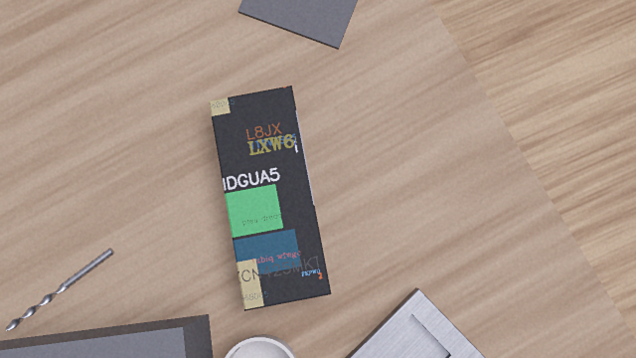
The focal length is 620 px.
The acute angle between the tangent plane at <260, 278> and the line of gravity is 90 deg.
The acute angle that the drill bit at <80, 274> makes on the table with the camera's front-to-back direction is 54 deg.
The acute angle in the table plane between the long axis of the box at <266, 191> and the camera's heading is 9 deg.
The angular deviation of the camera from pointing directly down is 7 deg.
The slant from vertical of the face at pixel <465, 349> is 90 deg.
